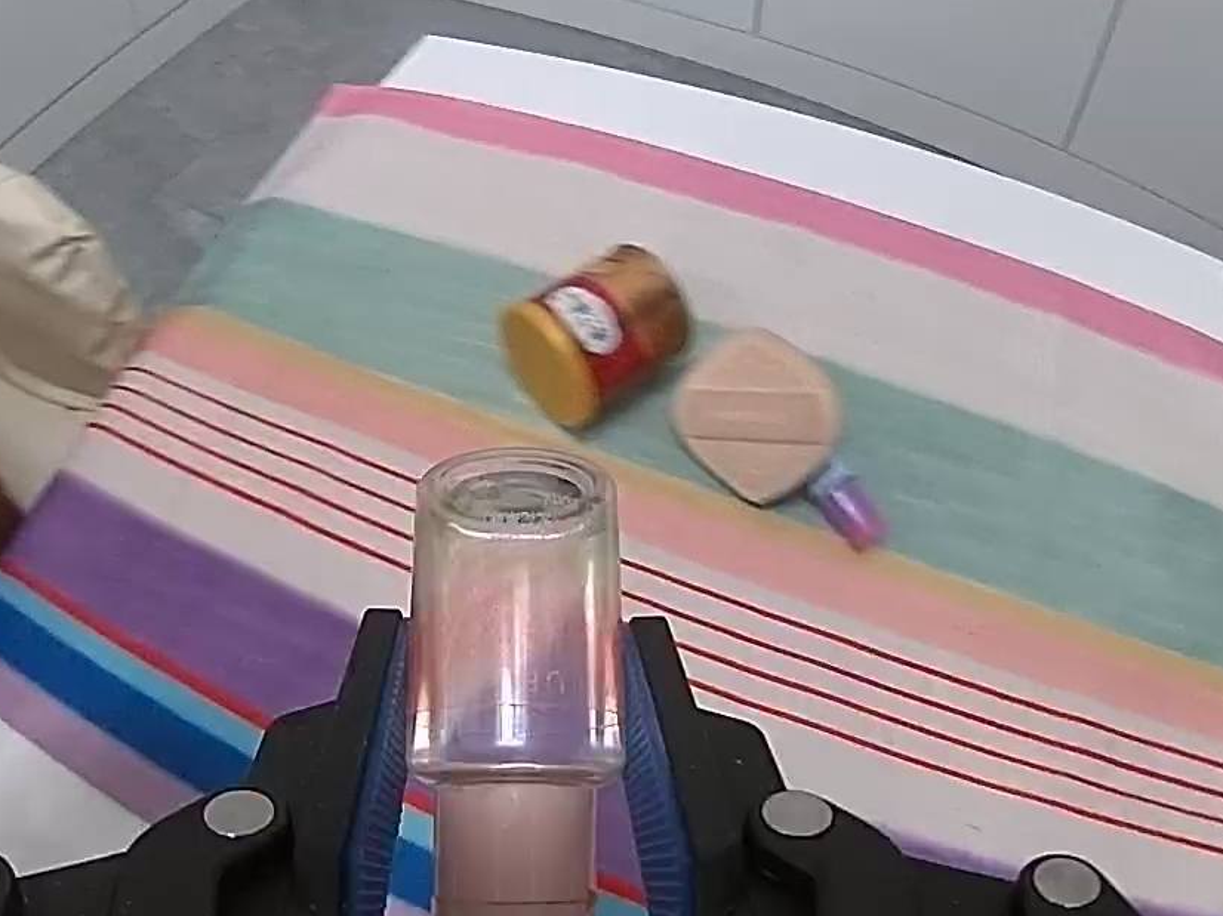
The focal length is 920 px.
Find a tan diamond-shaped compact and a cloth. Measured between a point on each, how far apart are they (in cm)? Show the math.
Tan diamond-shaped compact: at (755, 412), depth ≈ 34.8 cm
Cloth: at (1019, 542), depth ≈ 34.2 cm
Difference in the image plane ≈ 13.3 cm
Depth difference = 34.8 - 34.2 = 0.6 cm
Total distance = sqrt(difference in the image plane^2 + depth difference^2) = sqrt(13.3^2 + 0.6^2) = 13.3 cm
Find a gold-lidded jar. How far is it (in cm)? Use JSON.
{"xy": [597, 352], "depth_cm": 35.5}
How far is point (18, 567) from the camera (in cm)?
36.5
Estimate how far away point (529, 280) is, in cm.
44.3
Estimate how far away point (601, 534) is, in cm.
11.2
